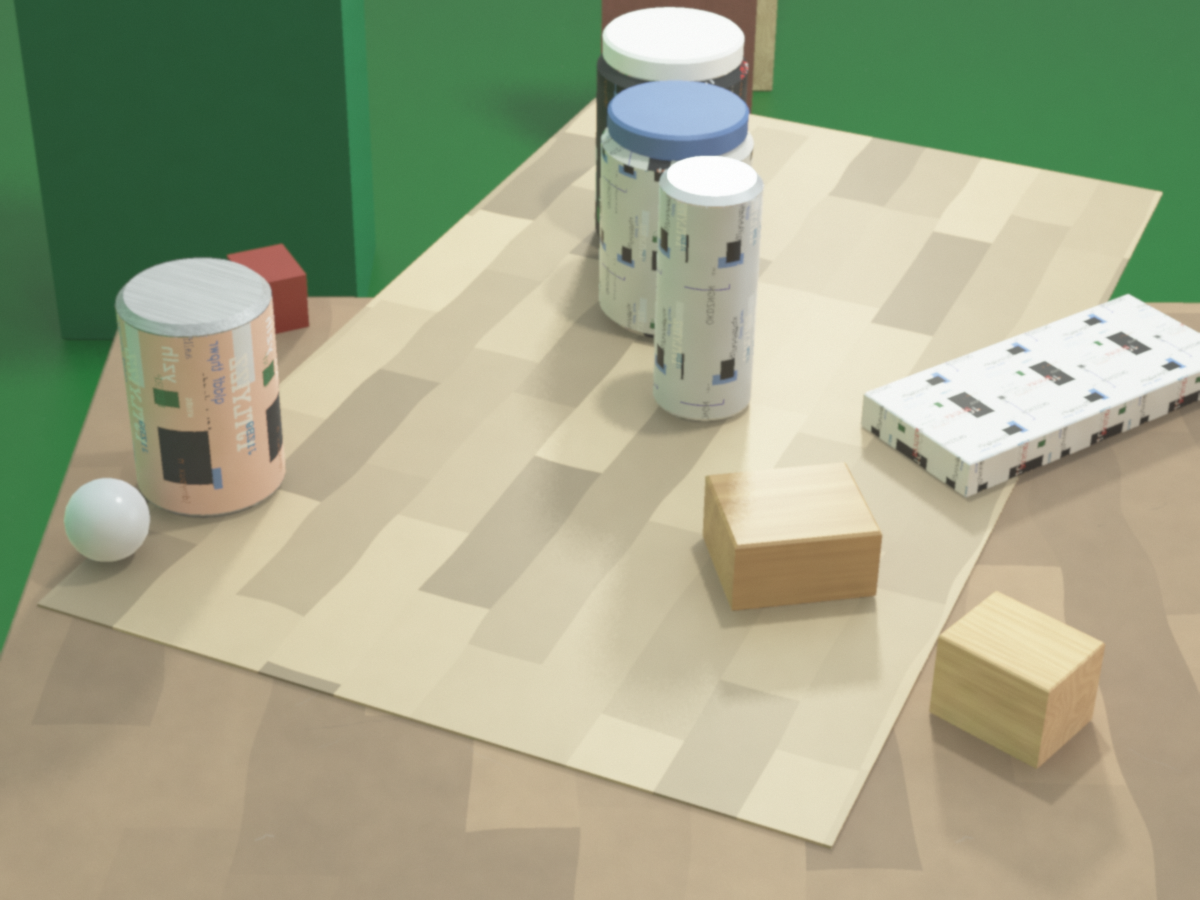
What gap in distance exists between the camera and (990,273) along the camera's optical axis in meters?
1.293

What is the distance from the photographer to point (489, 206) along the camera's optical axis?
136.0 centimetres

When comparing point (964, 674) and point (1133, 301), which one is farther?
point (1133, 301)

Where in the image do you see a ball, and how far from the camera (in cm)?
(106, 520), 101.0 cm

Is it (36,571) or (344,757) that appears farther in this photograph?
(36,571)

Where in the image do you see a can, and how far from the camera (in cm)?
[706,288], 109.9 cm

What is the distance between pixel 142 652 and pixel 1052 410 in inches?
18.88

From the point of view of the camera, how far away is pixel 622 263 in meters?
1.201

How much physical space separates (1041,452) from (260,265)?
17.62 inches

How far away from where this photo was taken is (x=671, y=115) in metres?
1.173

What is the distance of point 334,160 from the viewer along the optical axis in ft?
8.841

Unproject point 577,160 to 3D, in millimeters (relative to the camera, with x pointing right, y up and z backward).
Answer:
(-15, 191, -1418)

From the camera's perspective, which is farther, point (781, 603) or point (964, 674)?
point (781, 603)

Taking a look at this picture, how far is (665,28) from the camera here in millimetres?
1264

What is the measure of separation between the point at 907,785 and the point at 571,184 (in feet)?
1.935

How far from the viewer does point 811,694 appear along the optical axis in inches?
37.70

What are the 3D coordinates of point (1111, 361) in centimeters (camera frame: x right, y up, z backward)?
(27.7, 4.8, -116.5)

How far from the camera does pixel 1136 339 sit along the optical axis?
118.6 cm

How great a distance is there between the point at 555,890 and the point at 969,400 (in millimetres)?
400
